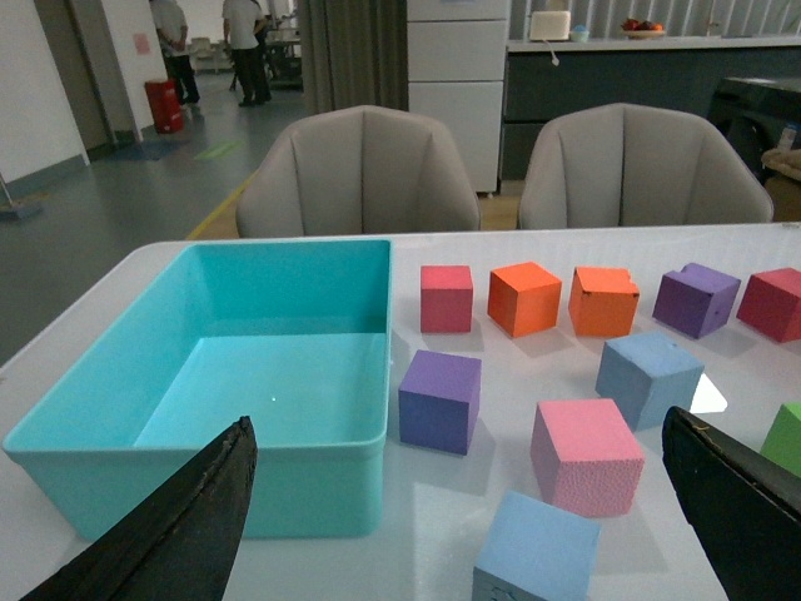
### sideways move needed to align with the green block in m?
Approximately 0.288m to the right.

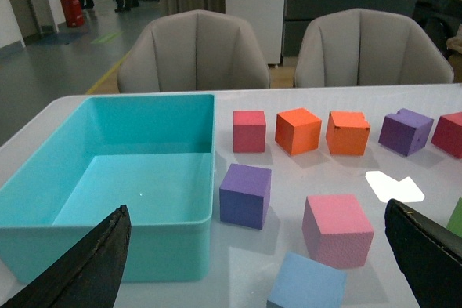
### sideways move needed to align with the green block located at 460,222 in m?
Approximately 0.288m to the right.

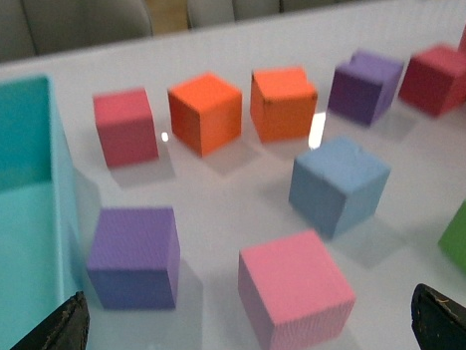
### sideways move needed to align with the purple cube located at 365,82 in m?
Approximately 0.178m to the right.

